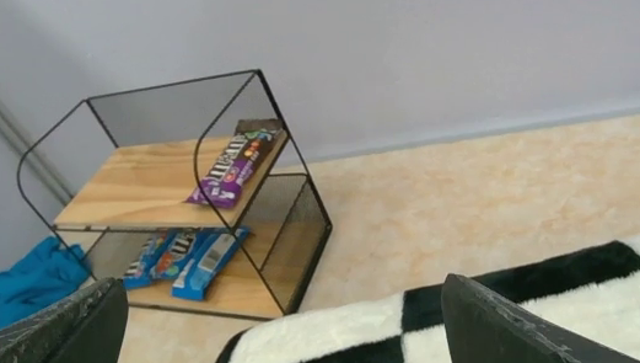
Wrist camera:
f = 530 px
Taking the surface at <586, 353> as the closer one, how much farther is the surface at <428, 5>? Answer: Roughly 604 mm.
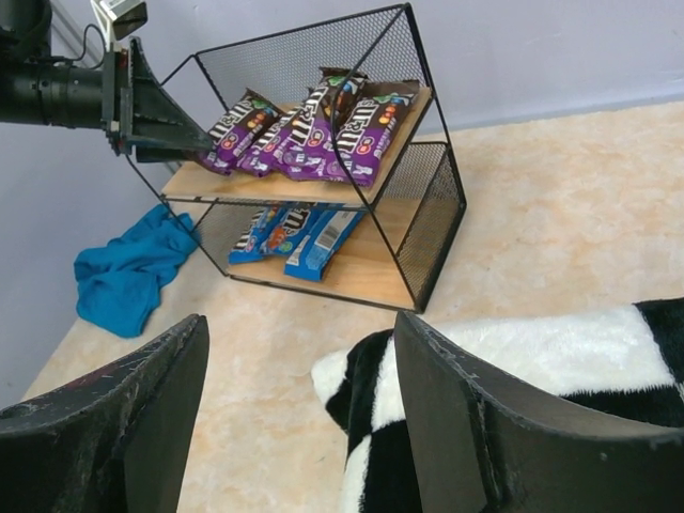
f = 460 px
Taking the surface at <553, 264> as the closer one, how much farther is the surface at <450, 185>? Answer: Roughly 75 mm.
